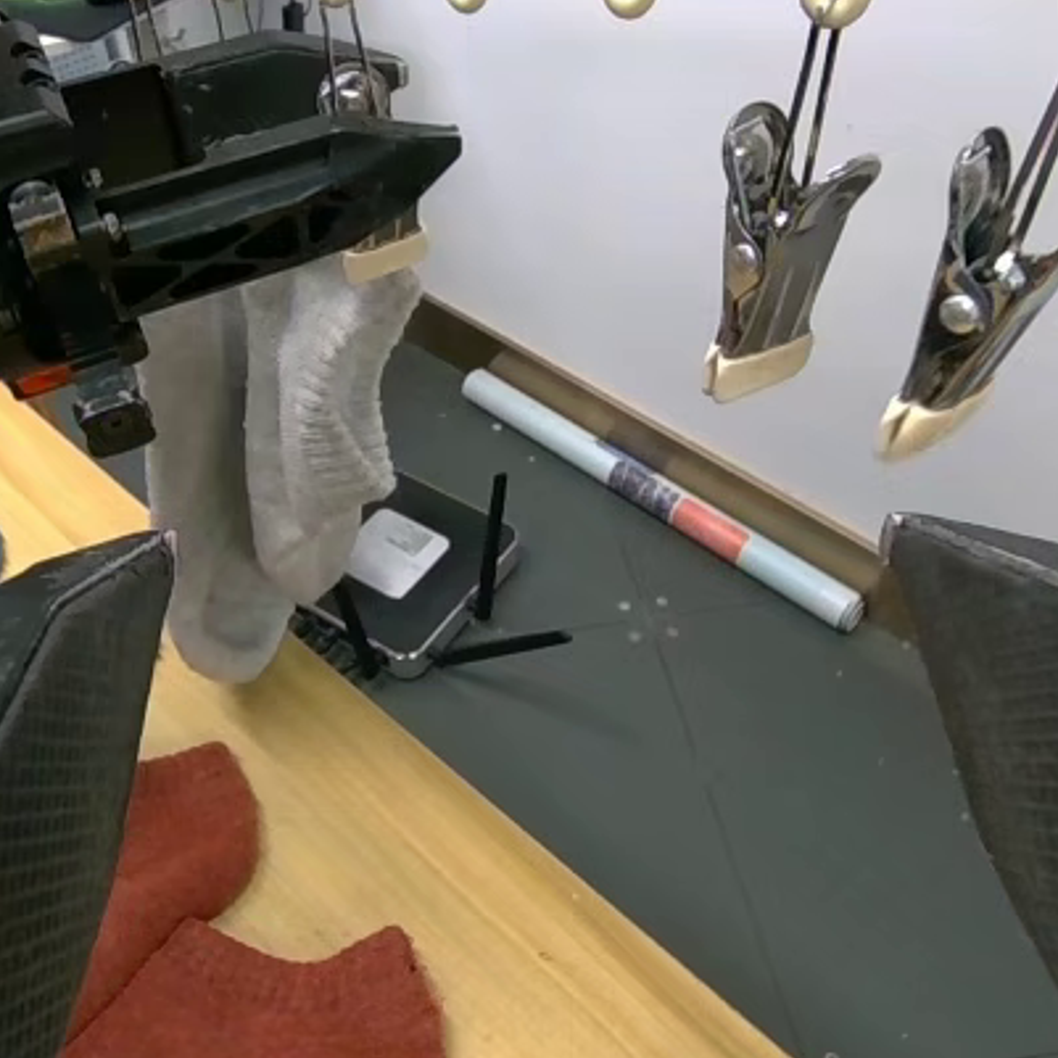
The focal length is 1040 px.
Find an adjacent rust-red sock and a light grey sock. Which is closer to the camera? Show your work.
Adjacent rust-red sock: at (215, 1011), depth ≈ 29.3 cm
Light grey sock: at (325, 331), depth ≈ 24.6 cm
Comparison: 24.6 < 29.3
Closer to the camera: light grey sock
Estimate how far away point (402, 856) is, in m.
0.341
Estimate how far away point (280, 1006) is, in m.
0.294
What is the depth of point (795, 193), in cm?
18.2
